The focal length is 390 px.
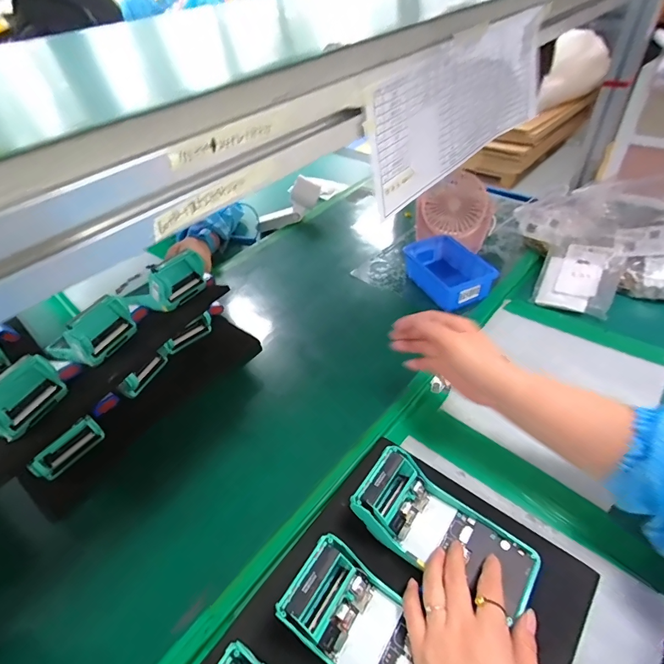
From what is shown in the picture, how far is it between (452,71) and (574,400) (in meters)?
0.321

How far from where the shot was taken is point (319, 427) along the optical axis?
66.8cm

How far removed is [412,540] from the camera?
0.403 meters

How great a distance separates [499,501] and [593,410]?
144mm

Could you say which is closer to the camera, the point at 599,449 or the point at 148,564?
the point at 599,449

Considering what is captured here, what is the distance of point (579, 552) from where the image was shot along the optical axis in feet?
1.295

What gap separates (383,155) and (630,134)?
61.0 centimetres

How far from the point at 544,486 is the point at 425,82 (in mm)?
431

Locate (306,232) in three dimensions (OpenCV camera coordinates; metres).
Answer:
(-0.056, -0.218, 0.867)

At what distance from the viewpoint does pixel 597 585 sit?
375mm

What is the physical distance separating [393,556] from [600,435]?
230mm

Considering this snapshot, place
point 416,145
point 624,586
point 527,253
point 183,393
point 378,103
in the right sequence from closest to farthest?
point 378,103 → point 416,145 → point 624,586 → point 183,393 → point 527,253

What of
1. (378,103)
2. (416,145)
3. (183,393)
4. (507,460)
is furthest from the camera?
(183,393)

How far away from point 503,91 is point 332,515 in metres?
0.499

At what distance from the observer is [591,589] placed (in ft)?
1.195

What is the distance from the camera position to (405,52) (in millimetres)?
284

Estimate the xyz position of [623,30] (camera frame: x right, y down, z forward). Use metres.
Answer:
(0.502, -0.520, 0.680)

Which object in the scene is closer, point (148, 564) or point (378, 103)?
point (378, 103)

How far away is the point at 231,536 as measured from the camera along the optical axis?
587 mm

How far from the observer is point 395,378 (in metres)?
0.654

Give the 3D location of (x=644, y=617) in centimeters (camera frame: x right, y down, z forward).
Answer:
(28.3, 25.9, 35.7)

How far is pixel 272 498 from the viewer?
630 millimetres

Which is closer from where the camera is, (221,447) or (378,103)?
(378,103)
